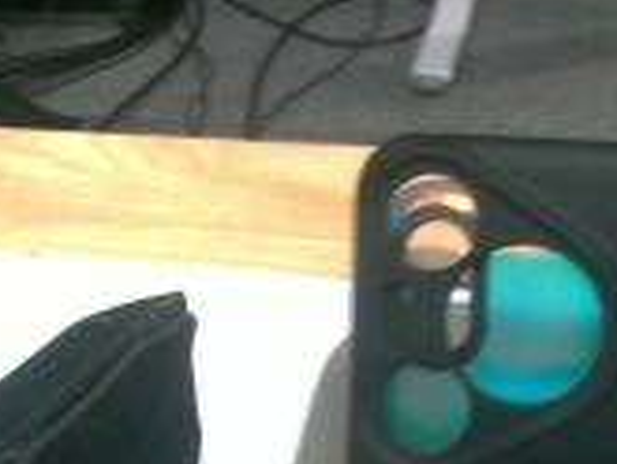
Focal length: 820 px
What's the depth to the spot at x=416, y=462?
0.152 metres
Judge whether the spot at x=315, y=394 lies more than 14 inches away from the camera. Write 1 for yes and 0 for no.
0
